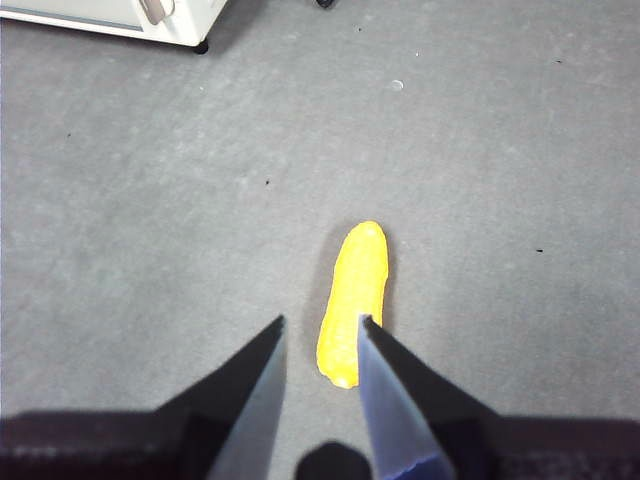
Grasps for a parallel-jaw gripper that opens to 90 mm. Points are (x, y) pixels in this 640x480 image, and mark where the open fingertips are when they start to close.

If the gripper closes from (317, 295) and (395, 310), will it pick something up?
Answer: Yes

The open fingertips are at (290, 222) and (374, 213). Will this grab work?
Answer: No

